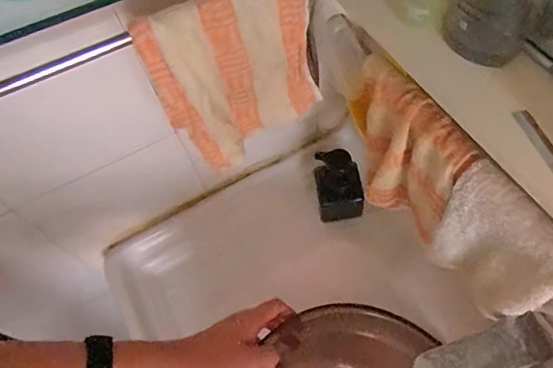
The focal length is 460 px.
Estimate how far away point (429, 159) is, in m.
0.488
